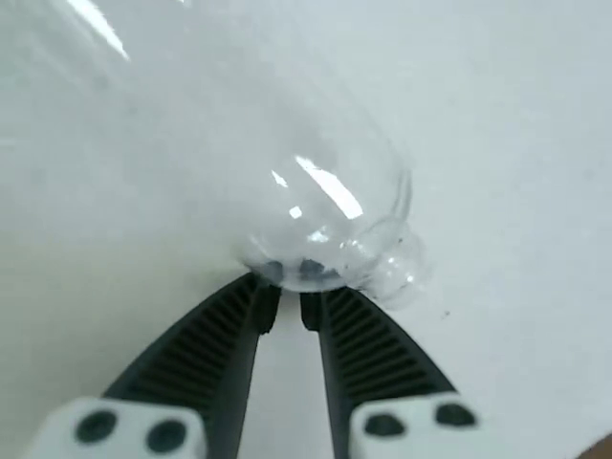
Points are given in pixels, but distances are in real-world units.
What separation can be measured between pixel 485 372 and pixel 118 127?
0.162 metres

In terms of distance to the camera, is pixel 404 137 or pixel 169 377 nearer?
pixel 169 377

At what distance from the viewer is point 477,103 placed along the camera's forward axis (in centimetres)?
14.7

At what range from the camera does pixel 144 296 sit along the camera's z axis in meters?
0.137

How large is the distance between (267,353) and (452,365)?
0.074 meters

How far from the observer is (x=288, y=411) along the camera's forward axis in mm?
165

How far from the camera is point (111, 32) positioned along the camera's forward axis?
117 millimetres

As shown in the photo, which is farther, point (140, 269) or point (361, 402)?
point (140, 269)

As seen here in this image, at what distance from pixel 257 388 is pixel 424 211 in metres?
0.089

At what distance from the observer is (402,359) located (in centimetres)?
9.5

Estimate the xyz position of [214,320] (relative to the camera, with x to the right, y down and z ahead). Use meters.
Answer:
(-0.025, 0.023, 0.107)

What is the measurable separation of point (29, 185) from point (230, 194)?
0.057 m

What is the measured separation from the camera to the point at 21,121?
0.394ft

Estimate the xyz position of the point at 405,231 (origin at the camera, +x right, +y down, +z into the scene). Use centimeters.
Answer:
(3.2, 0.1, 15.3)

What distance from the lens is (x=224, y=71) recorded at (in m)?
0.128

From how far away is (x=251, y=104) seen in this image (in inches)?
5.21

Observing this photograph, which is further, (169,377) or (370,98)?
(370,98)

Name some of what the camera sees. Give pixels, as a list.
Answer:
- bare bottle [287, 172]
